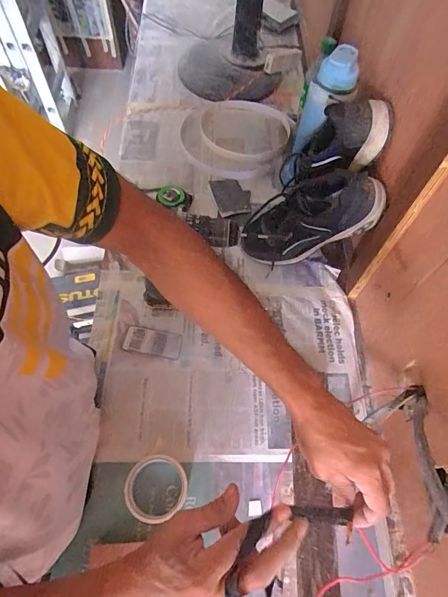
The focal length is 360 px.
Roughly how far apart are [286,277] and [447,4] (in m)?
0.596

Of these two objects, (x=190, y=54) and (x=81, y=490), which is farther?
(x=190, y=54)

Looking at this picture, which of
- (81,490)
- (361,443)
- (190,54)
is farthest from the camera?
(190,54)

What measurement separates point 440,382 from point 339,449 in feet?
0.640

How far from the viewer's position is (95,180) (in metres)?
0.295

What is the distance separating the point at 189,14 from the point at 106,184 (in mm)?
1145

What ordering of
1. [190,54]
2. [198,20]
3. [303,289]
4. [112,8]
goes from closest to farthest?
[303,289], [190,54], [198,20], [112,8]

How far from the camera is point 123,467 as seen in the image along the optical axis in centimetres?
56.7

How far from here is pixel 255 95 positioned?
3.176 feet

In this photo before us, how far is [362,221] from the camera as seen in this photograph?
57.7 centimetres

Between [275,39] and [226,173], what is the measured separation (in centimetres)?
56.8

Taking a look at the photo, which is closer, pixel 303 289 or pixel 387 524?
pixel 387 524

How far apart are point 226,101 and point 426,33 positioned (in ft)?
1.547

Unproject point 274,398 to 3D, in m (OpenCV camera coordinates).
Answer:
(0.087, 0.174, 0.603)

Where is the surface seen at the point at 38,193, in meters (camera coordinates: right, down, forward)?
(-0.128, -0.072, 0.254)

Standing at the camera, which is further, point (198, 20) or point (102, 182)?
point (198, 20)

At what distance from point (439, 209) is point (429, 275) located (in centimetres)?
8.6

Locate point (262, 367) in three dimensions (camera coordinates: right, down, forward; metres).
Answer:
(0.040, 0.074, 0.367)

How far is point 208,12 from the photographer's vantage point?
1114mm

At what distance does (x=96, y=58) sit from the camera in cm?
218.1

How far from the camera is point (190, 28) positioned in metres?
1.136

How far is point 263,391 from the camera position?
607mm

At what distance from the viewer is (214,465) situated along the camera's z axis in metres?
0.549
